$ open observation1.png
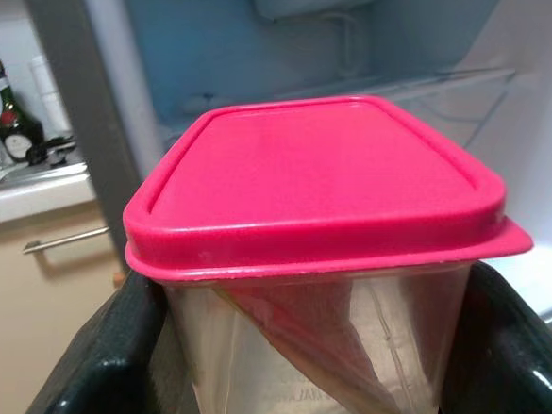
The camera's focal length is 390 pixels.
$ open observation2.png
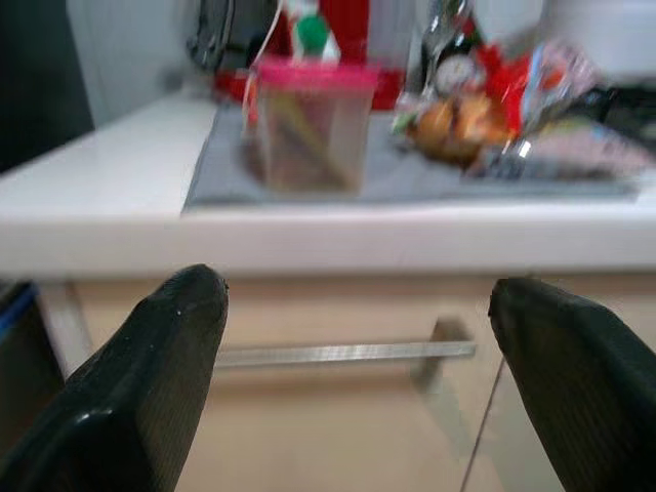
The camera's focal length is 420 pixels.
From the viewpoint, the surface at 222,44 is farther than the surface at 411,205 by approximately 28.6 centimetres.
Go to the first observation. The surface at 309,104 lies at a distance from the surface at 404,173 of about 6.2 centimetres.
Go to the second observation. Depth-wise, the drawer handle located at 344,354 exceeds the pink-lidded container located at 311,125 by 5.6 centimetres.
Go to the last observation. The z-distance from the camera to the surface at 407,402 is 33.0 centimetres.
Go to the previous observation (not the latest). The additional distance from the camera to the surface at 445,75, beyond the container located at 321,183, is 37.6 centimetres.
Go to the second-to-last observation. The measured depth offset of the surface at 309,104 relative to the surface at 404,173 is 5.4 centimetres.
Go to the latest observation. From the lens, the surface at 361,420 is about 33.6 centimetres away.
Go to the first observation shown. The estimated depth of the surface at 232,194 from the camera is 6.8 centimetres.
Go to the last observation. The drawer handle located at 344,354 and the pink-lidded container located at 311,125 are 14.9 centimetres apart.
